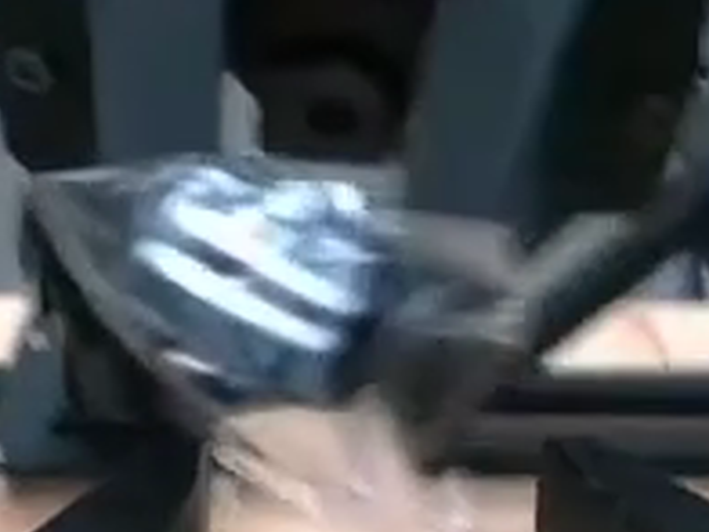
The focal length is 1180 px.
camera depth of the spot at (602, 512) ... 3.5 inches
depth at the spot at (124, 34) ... 4.6 inches
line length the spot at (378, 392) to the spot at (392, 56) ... 3.4 inches
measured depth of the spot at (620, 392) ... 23.7 inches
